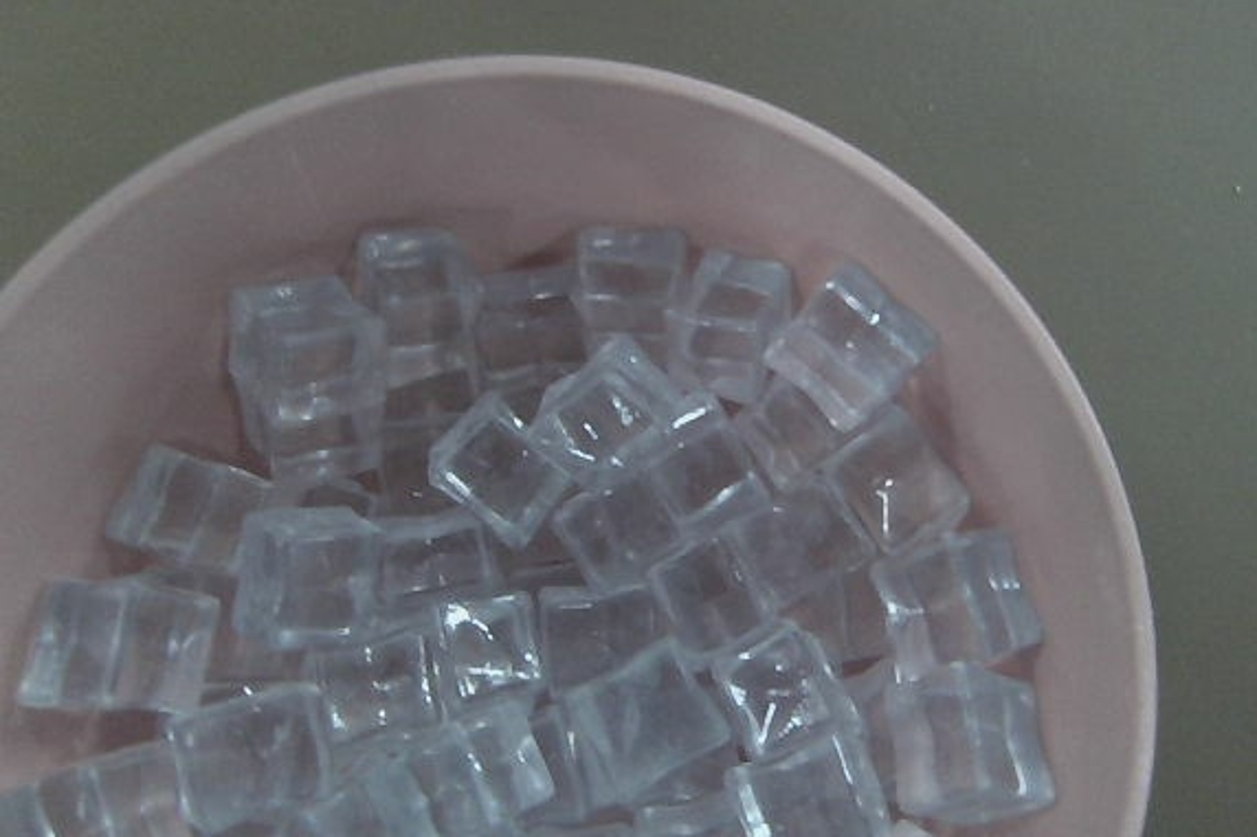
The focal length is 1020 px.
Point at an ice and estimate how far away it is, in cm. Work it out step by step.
Position in the image: (119, 642)
Opposite edges: (117, 707), (120, 578)
Size in the image = √((120 - 117)² + (707 - 578)²) = 129 px
True size ≈ 2.3 cm
Distance = focal length · true size / size in the image = 1020 · 2.3 / 129 = 18.2 cm
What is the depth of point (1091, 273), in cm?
28.0
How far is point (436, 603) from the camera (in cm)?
20.5
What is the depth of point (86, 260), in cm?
15.6
